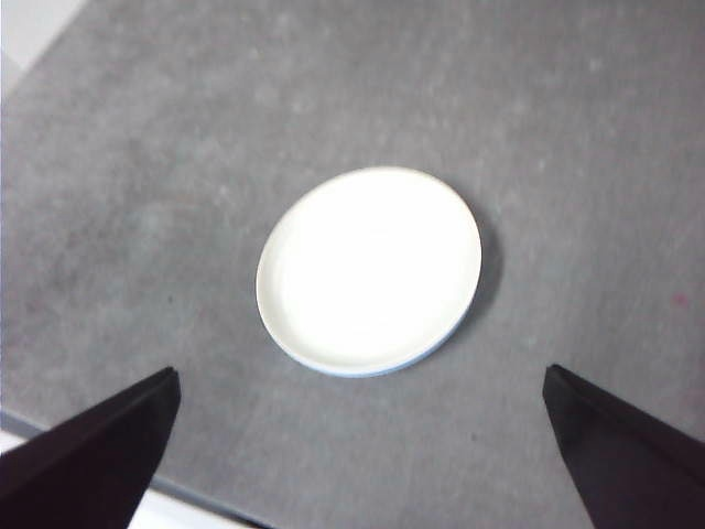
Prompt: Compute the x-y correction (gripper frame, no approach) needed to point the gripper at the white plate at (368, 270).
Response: right 6mm, then down 101mm

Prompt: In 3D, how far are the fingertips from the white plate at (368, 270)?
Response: 337mm

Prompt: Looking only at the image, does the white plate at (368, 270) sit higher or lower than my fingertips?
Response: higher

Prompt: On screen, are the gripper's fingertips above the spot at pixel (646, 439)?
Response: yes

